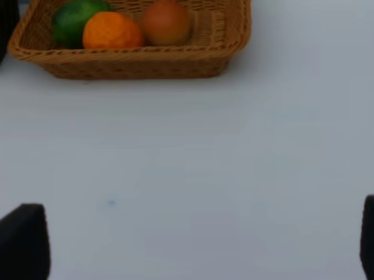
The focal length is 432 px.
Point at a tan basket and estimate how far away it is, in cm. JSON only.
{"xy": [134, 63], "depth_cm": 51.4}
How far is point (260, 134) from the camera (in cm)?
47.6
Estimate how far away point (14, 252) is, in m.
0.100
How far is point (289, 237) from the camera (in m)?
0.394
